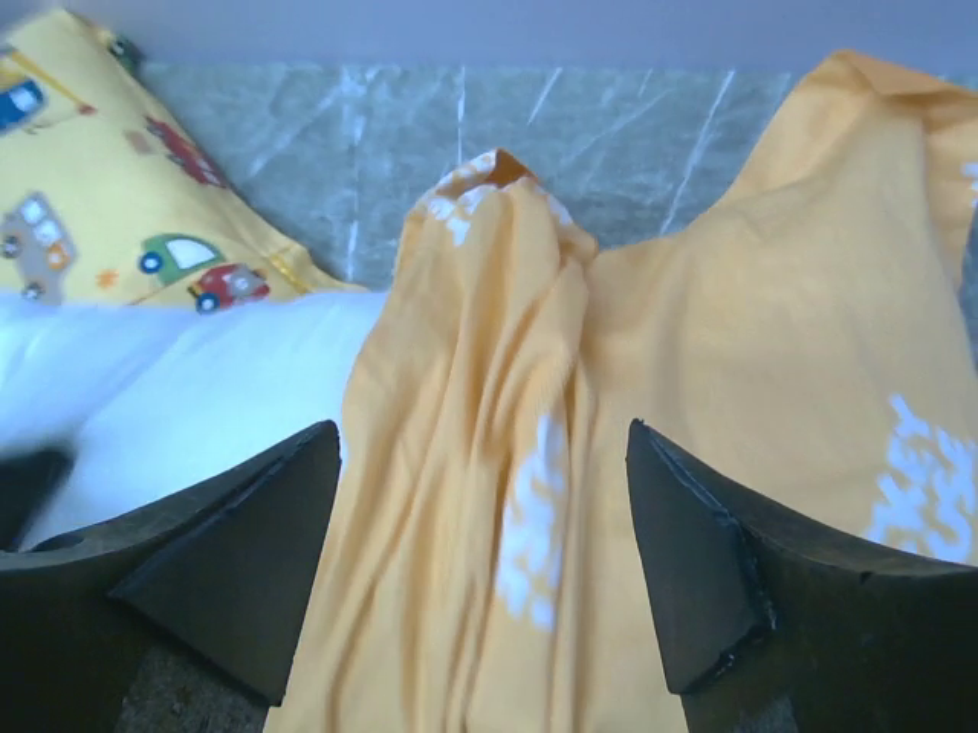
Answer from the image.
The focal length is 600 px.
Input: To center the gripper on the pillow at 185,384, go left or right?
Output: left
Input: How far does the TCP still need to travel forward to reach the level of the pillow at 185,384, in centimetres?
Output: 9.8
